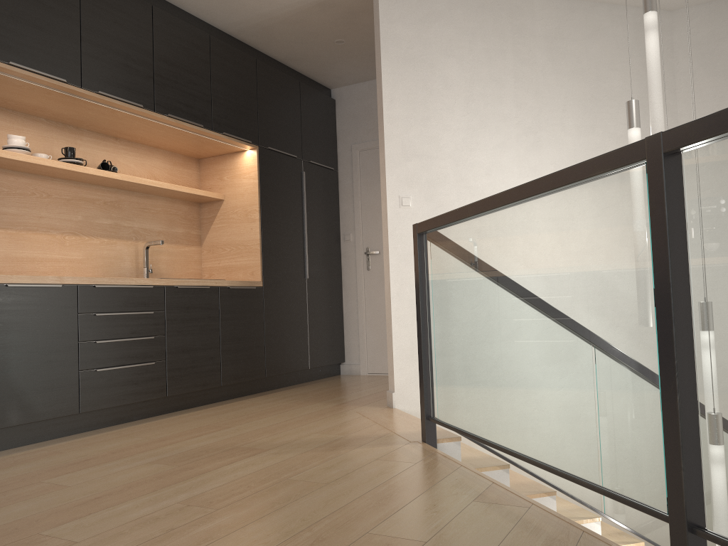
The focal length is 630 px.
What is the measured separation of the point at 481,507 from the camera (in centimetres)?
193

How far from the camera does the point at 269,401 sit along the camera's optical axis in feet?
14.2

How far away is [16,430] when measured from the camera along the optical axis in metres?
3.11

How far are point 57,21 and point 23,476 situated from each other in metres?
2.35

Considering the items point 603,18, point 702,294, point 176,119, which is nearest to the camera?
point 702,294

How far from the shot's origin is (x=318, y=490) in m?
2.19

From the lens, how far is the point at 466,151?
4.08 m

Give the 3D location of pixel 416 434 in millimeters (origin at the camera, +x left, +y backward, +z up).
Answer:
(-255, -3039, -780)

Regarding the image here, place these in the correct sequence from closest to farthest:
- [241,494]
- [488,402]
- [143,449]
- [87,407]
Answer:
[241,494], [488,402], [143,449], [87,407]

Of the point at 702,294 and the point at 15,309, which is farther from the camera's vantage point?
the point at 15,309

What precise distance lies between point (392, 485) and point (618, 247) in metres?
1.15

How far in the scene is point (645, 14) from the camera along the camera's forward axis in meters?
2.95

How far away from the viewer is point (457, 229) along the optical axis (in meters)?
2.53

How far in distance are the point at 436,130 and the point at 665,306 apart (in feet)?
9.13

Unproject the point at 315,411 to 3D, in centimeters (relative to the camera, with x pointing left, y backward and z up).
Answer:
(30, -382, -84)

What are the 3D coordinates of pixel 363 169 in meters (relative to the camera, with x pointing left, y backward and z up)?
(0.00, -5.81, 0.95)

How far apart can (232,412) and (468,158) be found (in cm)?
220

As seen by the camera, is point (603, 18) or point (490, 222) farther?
point (603, 18)

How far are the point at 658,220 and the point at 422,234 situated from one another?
152 centimetres

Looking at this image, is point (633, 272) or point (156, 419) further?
point (156, 419)

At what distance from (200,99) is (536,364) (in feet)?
10.6

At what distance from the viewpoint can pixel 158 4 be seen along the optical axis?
4.11m

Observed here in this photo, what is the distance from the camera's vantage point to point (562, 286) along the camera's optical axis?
6.08 ft
